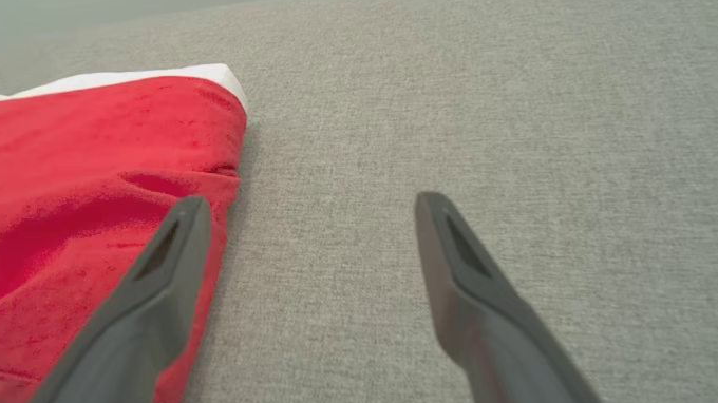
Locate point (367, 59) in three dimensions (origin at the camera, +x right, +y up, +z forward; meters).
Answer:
(0.005, 0.082, 0.300)

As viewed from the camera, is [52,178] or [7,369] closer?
[7,369]

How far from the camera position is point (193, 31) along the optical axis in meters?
0.39

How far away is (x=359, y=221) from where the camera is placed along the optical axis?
21.2 centimetres

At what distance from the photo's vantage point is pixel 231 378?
0.577ft

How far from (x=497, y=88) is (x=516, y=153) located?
4.9 centimetres

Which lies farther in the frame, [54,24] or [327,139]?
[54,24]

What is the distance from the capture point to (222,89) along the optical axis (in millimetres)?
230

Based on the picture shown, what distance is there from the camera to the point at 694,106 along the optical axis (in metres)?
0.23

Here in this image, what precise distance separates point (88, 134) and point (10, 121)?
0.139ft

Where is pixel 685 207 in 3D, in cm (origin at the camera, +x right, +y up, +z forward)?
(11.4, -0.2, 19.7)

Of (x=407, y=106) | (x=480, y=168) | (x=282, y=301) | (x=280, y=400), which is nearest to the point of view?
(x=280, y=400)

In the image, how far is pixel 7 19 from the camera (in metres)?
0.81

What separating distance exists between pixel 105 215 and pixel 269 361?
7.5 centimetres

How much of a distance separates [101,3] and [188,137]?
0.71 meters

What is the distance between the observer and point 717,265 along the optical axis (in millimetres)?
180

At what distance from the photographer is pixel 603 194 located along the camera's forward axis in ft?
0.67
